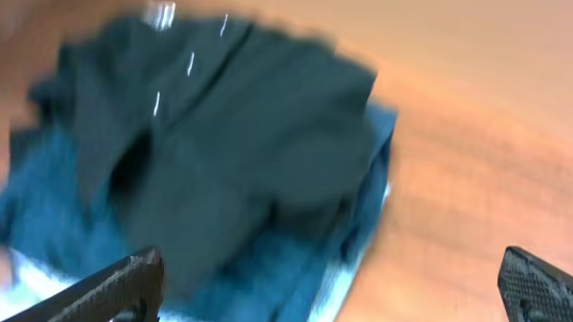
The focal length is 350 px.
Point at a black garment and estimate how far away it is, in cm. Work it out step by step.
Position in the image: (210, 113)
Edge pixels: (78, 190), (350, 61)
Size in the image = √((350 - 78)² + (190 - 61)²) = 301 px
True size ≈ 23.0 cm
Distance from the camera = focal length × true size / size in the image = 350 × 23.0 / 301 = 26.7 cm
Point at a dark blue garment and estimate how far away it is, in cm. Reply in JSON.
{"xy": [257, 296], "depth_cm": 22.8}
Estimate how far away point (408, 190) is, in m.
0.415
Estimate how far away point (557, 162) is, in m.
0.502
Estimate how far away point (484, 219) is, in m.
0.420
